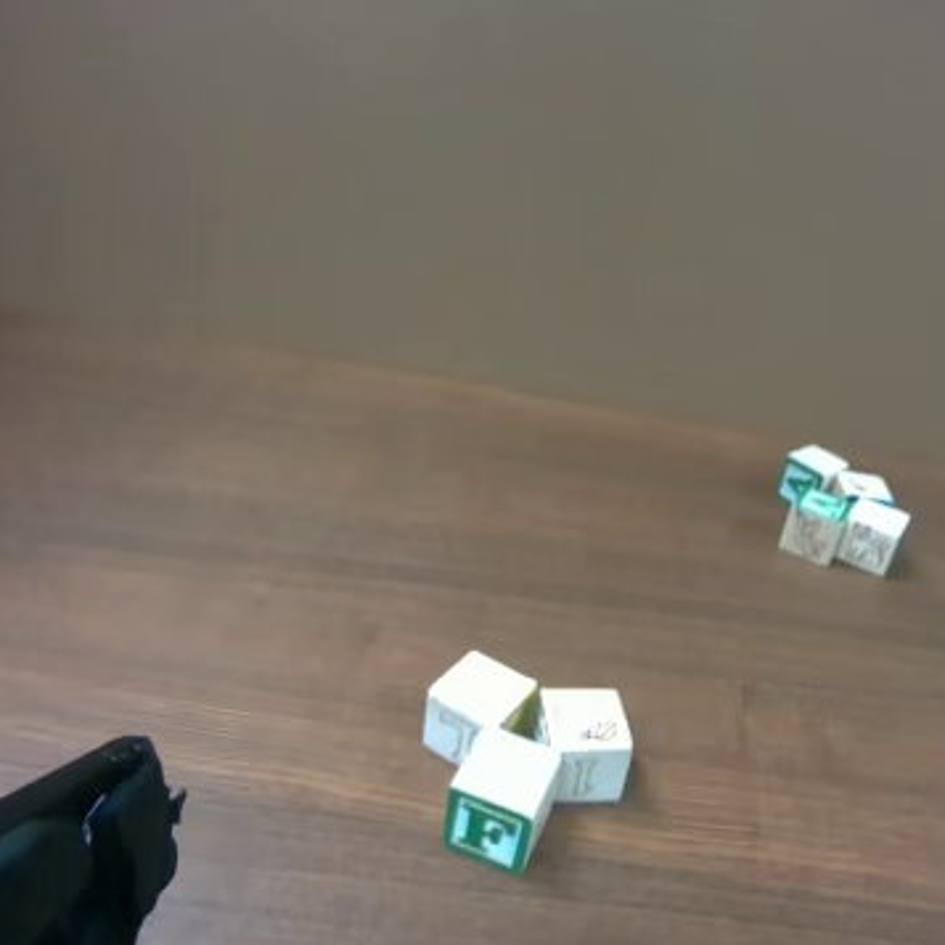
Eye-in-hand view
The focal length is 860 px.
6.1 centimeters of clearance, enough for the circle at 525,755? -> yes
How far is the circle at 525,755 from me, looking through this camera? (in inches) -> 11.4
